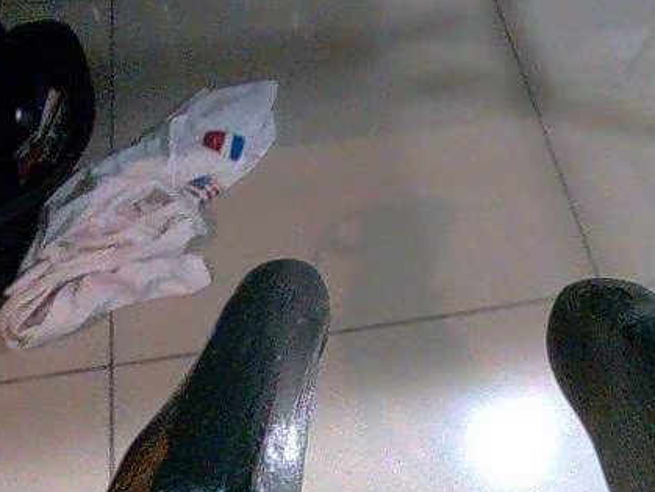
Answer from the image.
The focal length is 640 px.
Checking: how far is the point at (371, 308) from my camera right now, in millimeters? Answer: 751 millimeters
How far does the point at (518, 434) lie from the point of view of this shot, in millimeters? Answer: 675 millimeters
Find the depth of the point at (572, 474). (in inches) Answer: 25.7 inches
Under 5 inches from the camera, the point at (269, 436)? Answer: yes
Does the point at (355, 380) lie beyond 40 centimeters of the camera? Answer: yes
